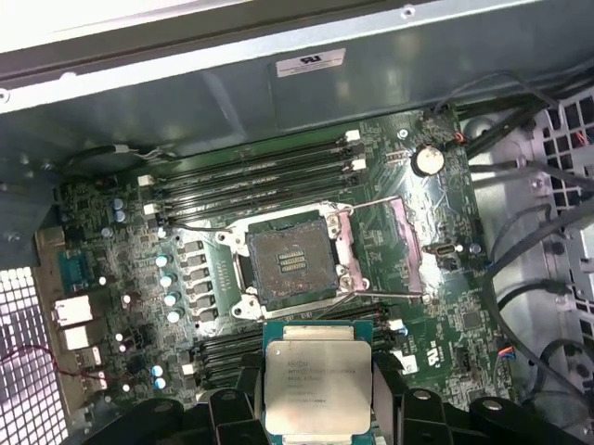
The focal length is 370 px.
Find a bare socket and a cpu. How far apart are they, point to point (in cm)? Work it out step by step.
Bare socket: at (289, 261), depth ≈ 27.0 cm
Cpu: at (317, 381), depth ≈ 14.2 cm
Gap in the image plane ≈ 3.7 cm
Depth gap = 27.0 − 14.2 = 12.8 cm
Total distance = √(gap in the image plane² + depth gap²) = √(3.7² + 12.8²) = 13.3 cm
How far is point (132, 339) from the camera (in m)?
0.270
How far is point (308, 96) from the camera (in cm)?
20.6
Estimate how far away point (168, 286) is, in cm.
26.9
